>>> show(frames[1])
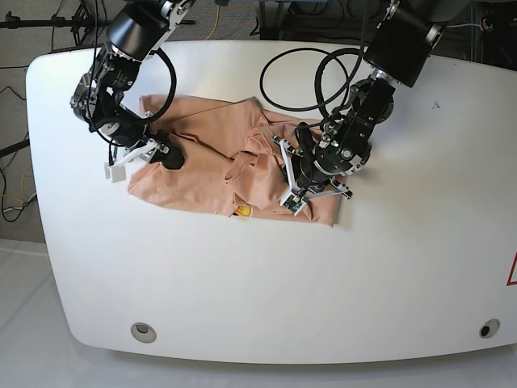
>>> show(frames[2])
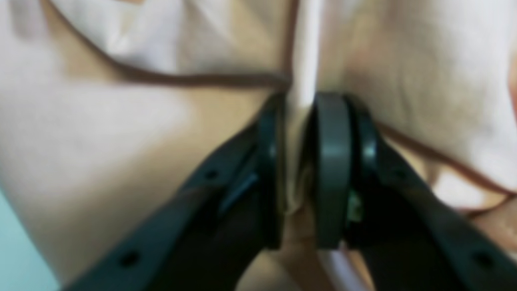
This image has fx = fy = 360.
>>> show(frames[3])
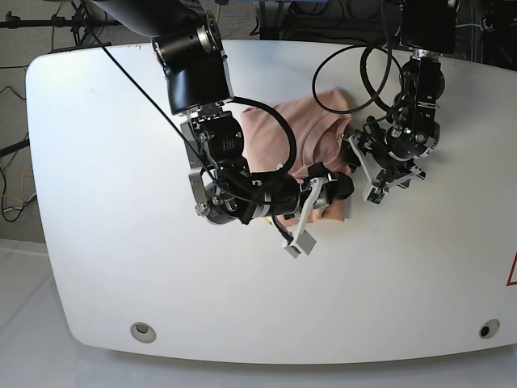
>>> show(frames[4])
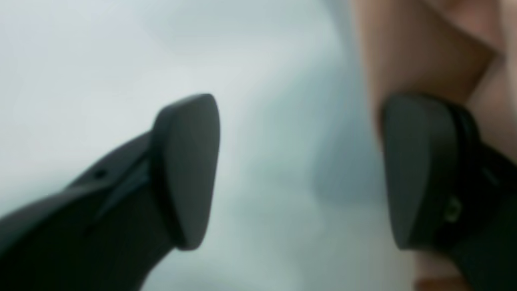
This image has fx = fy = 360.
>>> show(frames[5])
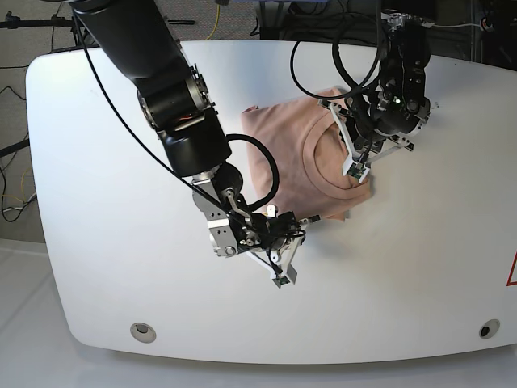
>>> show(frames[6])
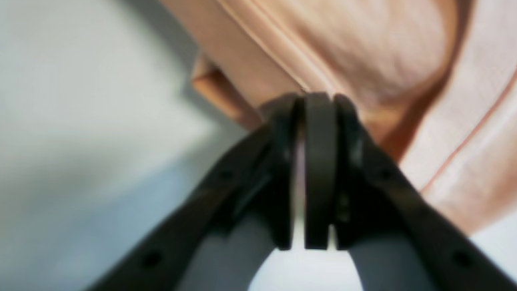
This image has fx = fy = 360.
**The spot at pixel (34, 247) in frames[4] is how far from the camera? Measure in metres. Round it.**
That's 0.06 m.

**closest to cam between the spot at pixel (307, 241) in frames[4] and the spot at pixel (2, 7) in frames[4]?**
The nearer one is the spot at pixel (307, 241) in frames[4].

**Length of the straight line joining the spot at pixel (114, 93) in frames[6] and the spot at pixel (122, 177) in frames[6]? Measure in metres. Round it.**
approx 0.04 m

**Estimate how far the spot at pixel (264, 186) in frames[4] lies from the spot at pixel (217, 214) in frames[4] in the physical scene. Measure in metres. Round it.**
Approximately 0.02 m.

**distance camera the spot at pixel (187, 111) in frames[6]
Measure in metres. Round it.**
About 0.16 m from the camera.

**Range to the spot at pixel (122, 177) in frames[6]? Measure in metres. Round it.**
0.18 m or so.

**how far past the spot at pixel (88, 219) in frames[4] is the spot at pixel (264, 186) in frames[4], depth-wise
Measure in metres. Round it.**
By about 0.06 m.

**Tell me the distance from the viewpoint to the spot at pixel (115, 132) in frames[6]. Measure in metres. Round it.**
Roughly 0.17 m.

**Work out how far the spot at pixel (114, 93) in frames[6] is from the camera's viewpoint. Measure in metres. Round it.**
Maybe 0.17 m.

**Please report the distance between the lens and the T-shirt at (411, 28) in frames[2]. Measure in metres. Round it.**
The depth is 0.10 m.

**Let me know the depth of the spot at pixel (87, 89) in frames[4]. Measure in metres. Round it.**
That's 0.15 m.

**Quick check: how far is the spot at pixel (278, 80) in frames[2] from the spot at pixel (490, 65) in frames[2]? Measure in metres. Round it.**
0.06 m

